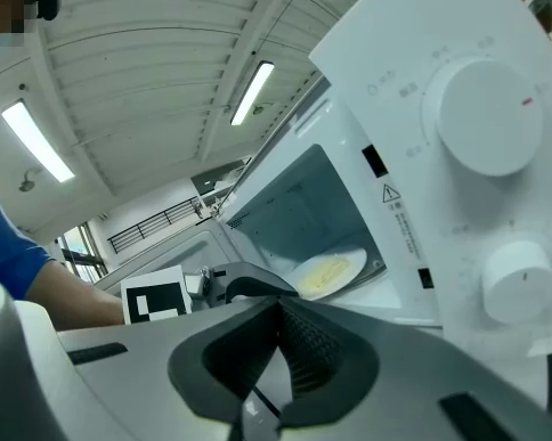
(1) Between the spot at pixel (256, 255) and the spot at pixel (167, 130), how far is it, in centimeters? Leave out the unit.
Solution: 284.5
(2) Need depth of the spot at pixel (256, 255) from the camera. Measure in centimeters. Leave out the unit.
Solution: 37.6
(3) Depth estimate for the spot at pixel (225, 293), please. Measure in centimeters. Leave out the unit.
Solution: 19.0
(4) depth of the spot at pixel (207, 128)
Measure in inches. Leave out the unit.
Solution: 105.2
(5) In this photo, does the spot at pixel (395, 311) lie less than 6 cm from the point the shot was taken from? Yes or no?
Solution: no
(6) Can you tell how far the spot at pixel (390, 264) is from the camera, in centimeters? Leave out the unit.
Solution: 13.1
